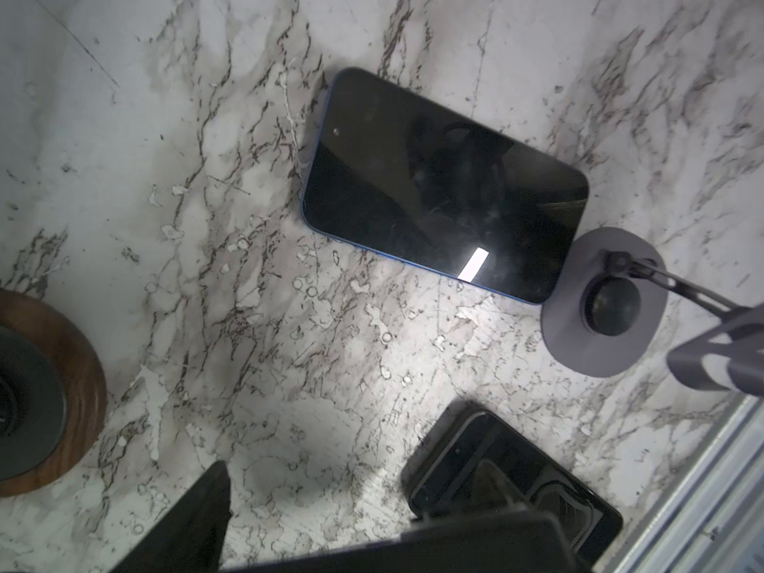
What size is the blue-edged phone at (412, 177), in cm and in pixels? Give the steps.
Physical size ≈ 14.4 cm
Edge pixels: (317, 143), (574, 235)
Apparent size = √((574 − 317)² + (235 − 143)²) = 273 px
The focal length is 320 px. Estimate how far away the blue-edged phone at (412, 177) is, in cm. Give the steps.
Distance from the camera = focal length × physical size / apparent size = 320 × 14.4 / 273 = 16.9 cm
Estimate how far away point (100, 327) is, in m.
0.15
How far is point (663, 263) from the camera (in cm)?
19.6
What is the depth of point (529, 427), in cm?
19.9
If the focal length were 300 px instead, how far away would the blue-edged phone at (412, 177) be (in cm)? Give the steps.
Distance from the camera = focal length × physical size / apparent size = 300 × 14.4 / 273 = 15.8 cm
